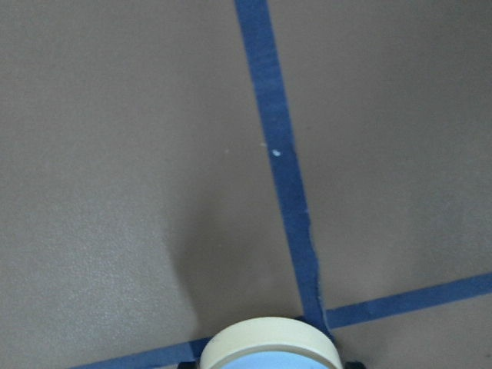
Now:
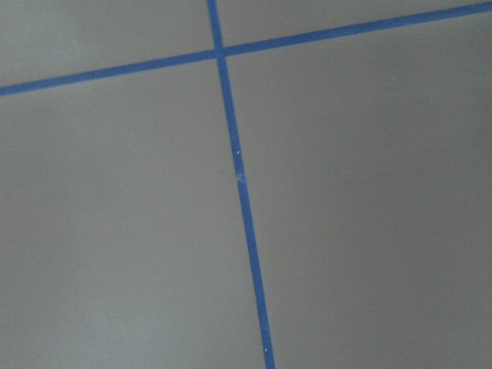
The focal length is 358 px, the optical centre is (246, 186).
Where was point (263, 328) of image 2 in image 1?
[264, 82]
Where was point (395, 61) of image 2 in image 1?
out of view
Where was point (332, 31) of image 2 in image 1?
out of view
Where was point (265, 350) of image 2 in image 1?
[277, 149]
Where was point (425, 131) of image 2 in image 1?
out of view
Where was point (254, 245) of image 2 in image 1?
out of view
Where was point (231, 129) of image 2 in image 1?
out of view
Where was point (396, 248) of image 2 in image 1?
out of view
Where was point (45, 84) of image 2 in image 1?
out of view
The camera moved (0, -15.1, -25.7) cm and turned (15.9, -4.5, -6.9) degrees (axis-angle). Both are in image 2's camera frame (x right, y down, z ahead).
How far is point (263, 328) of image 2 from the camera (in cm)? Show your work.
Same point in image 1: (264, 82)
Lens distortion: small
Corrected for the turn = (264, 82) rotated by (-15.9, 4.5, 6.9) degrees = (297, 188)
Parallax in y = 188 - 328 = -140 px
Pixels from centre = 188 - 186 = 2 px
Depth = (focal length * move down - pixels from centre * move ahead) / parallax = (358 * (-15.1) - 2 * (-25.7)) / (-140) = (-5405.8 - (-51.4)) / (-140) = -5354.4 / (-140) = 38.2 cm
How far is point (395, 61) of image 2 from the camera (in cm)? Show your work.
Same point in image 1: out of view, so can't triangulate
Depth ~ 36.5 cm
